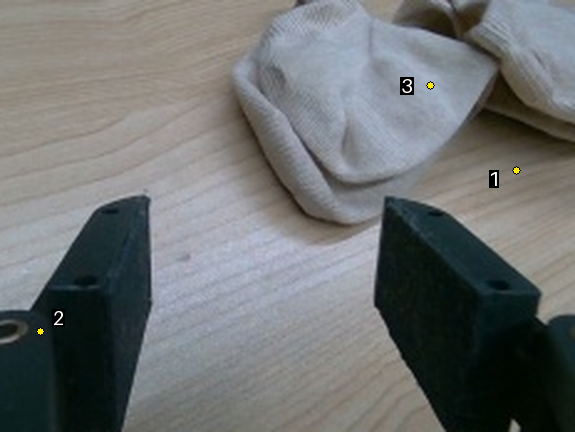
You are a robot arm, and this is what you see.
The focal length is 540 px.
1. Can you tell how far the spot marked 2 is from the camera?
~2.5 inches
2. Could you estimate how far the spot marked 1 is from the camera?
~8.1 inches
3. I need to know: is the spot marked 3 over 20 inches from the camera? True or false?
false
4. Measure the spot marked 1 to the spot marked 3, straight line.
~2.0 inches
